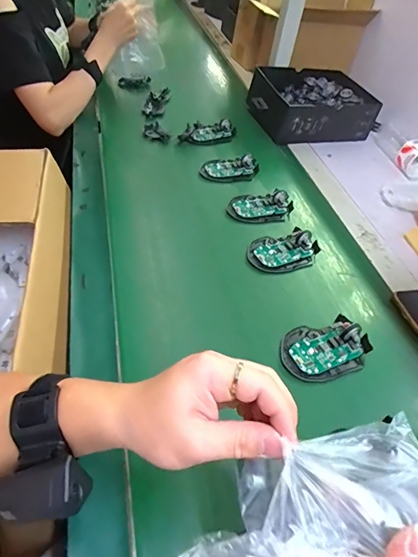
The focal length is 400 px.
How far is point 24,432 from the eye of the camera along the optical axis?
28.6 centimetres

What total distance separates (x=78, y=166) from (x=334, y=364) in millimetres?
532

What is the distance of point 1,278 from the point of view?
1.775 feet

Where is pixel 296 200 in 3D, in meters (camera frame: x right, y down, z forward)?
(0.153, -0.139, 0.706)

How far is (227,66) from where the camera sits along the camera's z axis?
119.4 centimetres

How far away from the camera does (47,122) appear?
768 millimetres

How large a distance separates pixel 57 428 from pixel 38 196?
37.4cm

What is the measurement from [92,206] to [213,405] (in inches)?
18.20

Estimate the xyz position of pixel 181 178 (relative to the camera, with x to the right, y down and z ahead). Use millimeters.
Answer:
(-51, -187, 728)

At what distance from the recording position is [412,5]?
86.4 cm

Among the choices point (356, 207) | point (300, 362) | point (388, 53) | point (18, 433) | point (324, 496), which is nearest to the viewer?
point (324, 496)

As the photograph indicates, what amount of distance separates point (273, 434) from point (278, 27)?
34.86 inches

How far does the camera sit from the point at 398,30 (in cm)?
90.4

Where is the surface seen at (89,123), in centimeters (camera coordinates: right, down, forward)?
(-25.1, -32.7, 81.1)

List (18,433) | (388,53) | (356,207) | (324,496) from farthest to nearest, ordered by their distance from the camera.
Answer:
(388,53) > (356,207) > (18,433) > (324,496)

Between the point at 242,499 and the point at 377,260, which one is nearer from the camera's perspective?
the point at 242,499

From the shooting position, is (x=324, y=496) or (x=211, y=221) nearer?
(x=324, y=496)

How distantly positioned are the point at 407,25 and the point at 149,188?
0.700 meters

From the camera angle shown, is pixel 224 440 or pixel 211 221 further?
pixel 211 221

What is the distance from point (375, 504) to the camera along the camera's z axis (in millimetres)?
246

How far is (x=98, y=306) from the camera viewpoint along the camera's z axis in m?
0.502

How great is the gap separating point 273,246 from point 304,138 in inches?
14.39

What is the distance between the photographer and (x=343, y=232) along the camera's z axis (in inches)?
26.58
